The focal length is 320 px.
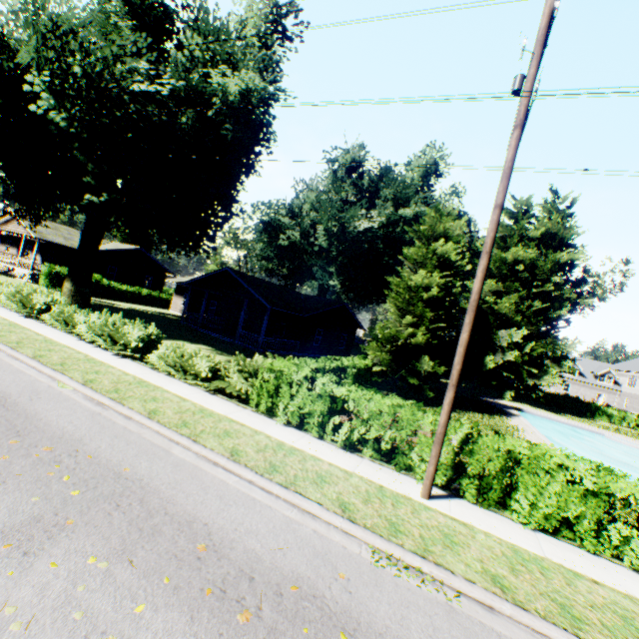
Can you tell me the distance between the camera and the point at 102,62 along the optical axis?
13.9 m

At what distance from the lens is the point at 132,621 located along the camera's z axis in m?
3.27

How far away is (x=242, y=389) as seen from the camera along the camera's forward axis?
1130 centimetres

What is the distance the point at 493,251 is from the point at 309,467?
125 ft

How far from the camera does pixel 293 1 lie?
17.9 meters

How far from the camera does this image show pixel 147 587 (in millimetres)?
3666

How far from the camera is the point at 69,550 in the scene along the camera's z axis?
3.88m

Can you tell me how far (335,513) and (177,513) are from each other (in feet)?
8.92

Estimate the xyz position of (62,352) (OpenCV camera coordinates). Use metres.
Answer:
(-9.08, 1.18, 11.28)

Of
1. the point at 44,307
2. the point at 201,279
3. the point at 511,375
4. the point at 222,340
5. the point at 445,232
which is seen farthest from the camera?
the point at 511,375

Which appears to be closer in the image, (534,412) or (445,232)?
(445,232)

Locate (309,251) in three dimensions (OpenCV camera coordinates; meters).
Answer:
(-1.29, -8.44, 39.41)

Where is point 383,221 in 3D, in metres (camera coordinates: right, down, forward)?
(7.01, -10.71, 34.78)

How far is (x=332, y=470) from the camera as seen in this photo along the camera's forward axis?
7.54 metres

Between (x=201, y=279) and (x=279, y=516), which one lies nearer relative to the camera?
(x=279, y=516)

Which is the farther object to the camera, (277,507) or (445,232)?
(445,232)

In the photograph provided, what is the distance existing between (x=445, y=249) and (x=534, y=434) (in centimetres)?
1231

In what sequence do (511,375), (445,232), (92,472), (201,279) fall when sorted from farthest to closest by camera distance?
(511,375) > (201,279) > (445,232) > (92,472)

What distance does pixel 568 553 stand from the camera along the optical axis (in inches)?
257

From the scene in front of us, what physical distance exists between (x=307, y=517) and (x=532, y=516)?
17.2 feet

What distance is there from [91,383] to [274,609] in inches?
320

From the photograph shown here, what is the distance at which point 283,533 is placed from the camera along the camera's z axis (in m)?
5.14

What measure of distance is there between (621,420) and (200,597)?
172 feet
